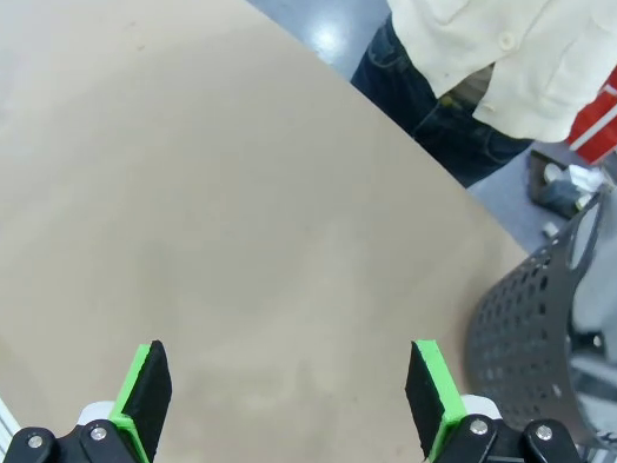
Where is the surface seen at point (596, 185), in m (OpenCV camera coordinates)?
(1.274, -0.204, 1.587)

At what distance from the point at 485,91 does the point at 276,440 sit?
503mm

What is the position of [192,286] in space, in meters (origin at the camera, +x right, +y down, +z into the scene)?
(-0.120, 0.058, 0.432)

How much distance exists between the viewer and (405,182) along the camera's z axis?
530 mm

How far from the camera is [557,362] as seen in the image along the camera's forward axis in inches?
10.96

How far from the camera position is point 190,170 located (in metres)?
0.480

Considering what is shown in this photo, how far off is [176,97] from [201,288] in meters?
0.252

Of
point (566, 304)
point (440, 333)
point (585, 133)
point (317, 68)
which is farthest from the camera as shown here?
point (585, 133)

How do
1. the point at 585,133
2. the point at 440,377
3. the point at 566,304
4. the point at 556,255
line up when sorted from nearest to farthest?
the point at 440,377, the point at 566,304, the point at 556,255, the point at 585,133

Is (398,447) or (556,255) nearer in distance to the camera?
(556,255)

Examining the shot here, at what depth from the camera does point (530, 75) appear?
464mm

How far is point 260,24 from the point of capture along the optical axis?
0.588 metres

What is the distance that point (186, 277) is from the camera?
43.5 centimetres

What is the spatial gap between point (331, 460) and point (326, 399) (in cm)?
6.4

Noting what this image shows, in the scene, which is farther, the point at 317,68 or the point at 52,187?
the point at 317,68

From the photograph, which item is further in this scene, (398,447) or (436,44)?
(436,44)

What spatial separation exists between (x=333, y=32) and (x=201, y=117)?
1.509 meters

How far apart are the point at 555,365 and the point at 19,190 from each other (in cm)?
57.7

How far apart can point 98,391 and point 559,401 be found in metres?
0.423

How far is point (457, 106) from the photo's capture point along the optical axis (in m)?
0.579

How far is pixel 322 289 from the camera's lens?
1.506 ft

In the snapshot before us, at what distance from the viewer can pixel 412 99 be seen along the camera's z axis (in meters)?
0.623

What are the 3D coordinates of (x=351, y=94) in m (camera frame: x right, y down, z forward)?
(0.060, -0.187, 0.566)
